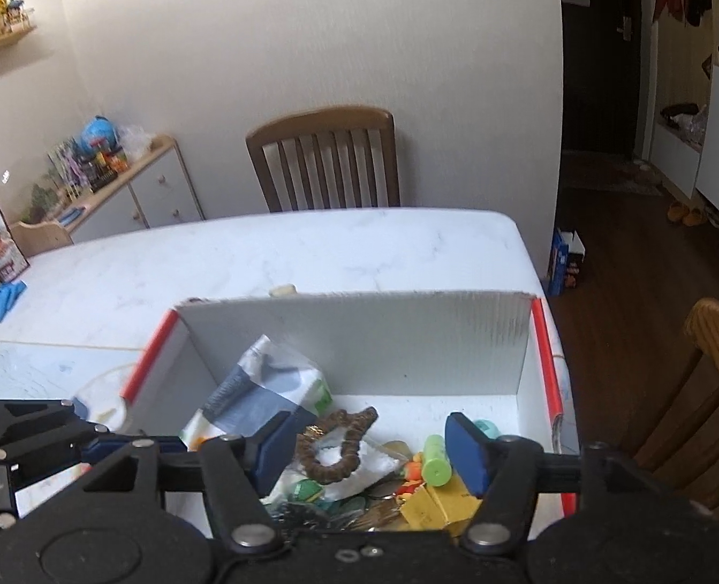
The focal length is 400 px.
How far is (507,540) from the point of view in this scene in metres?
0.051

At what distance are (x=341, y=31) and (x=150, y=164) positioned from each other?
2.361 ft

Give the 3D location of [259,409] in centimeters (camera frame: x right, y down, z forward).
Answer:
(-7.1, 8.2, 26.6)

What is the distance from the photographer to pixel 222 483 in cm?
6.9

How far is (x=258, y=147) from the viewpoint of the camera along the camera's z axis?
44.92 inches

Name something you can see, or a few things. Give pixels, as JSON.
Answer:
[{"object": "teal ball", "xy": [486, 426]}]

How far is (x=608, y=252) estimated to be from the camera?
1.616m

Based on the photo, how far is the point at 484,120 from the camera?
3.591ft

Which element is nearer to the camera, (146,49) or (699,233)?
(146,49)

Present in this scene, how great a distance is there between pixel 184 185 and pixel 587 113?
2510 millimetres

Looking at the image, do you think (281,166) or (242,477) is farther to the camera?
(281,166)

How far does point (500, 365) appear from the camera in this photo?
0.946ft

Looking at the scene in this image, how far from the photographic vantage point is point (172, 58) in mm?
1055

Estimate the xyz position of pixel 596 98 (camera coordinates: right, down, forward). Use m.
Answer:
(1.587, -1.369, 2.151)

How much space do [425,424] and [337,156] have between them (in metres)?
1.046

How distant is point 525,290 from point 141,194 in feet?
3.762

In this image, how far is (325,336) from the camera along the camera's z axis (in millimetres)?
300

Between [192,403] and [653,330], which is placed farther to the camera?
[653,330]
